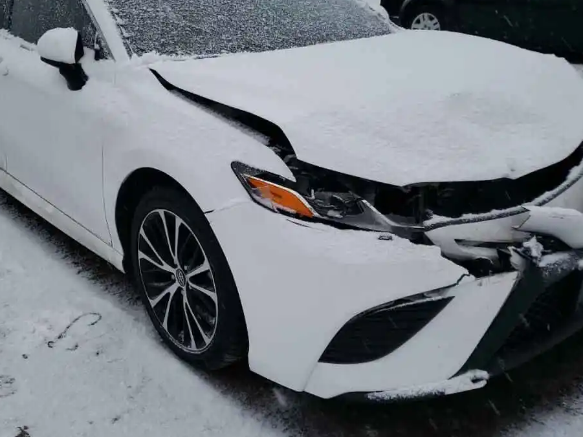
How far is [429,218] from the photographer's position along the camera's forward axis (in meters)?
1.89

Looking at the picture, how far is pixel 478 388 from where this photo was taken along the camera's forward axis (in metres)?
2.12

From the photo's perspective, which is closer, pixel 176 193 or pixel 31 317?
pixel 176 193

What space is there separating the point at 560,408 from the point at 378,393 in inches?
31.0

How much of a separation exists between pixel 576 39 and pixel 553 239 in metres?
6.31

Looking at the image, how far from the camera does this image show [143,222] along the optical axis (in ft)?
7.84

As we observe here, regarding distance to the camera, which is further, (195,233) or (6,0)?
(6,0)

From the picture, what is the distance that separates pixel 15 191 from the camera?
3.33 m

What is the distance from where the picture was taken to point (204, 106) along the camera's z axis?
2219 mm

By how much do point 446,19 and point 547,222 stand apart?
703 cm

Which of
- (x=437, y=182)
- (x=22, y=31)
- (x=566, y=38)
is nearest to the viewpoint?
(x=437, y=182)

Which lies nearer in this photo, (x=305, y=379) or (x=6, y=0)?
(x=305, y=379)

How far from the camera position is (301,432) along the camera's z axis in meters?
2.15

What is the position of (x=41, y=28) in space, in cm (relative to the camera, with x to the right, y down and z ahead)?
(-124, -94, 297)

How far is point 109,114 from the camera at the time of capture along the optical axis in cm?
242

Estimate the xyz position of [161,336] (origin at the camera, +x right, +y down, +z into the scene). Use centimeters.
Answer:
(-53, 48, 253)

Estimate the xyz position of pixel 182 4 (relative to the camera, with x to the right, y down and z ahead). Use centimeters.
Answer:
(-50, -98, 276)

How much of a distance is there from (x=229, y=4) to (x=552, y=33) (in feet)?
19.2

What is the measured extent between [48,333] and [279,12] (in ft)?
6.06

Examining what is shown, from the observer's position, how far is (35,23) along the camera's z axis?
3.02 m

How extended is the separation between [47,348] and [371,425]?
1.35 metres

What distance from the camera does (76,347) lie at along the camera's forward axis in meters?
2.56

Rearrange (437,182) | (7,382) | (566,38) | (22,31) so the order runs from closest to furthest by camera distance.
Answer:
(437,182) < (7,382) < (22,31) < (566,38)
